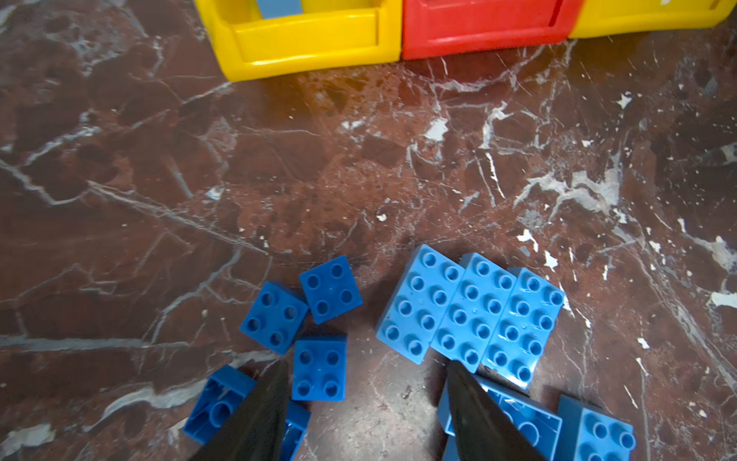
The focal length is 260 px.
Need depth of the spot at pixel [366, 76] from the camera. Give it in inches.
8.1
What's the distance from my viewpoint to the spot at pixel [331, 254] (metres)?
0.186
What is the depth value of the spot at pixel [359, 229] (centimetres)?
18.9
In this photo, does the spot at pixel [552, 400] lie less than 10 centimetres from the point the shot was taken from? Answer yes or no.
no
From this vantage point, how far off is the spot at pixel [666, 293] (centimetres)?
18.9
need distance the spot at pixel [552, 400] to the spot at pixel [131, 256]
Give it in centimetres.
30.7
